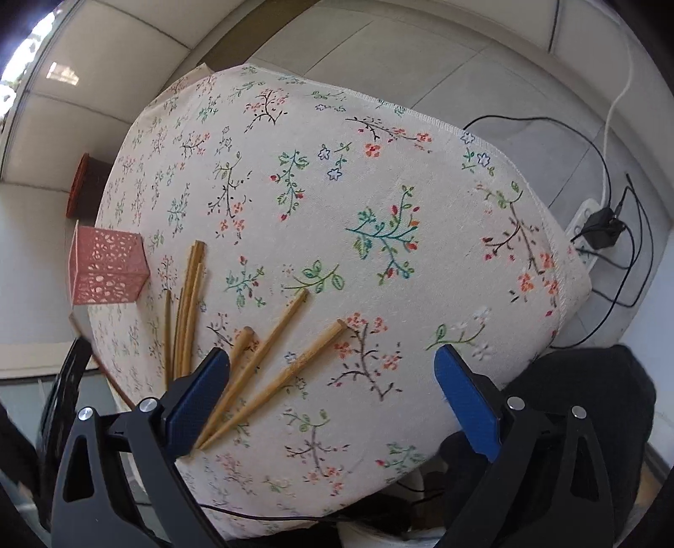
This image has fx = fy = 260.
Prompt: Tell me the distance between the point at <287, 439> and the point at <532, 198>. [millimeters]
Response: Approximately 235 mm.

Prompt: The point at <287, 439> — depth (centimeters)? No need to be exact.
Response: 17 cm, roughly.

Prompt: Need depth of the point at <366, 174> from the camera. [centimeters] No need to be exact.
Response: Roughly 15 cm from the viewpoint.

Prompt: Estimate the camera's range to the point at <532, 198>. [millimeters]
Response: About 112 mm.

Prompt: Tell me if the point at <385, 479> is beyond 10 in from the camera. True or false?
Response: False.

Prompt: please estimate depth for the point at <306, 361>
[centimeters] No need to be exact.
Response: It's 16 cm away.

